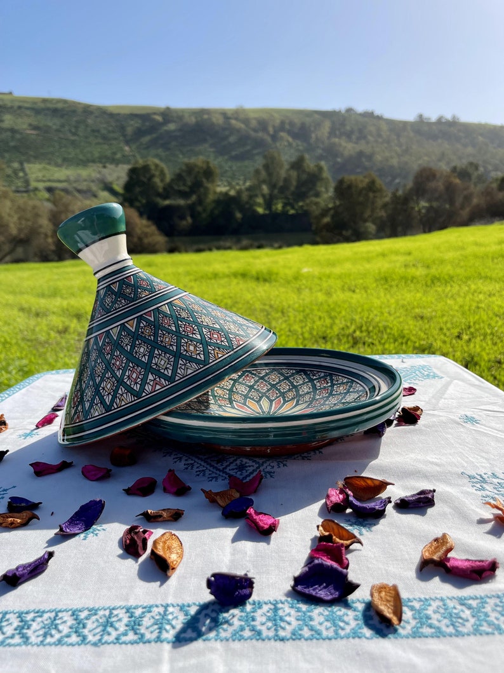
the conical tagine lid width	0.224m
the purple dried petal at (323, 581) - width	0.029m
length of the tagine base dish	0.292m
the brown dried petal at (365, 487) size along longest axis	0.045m
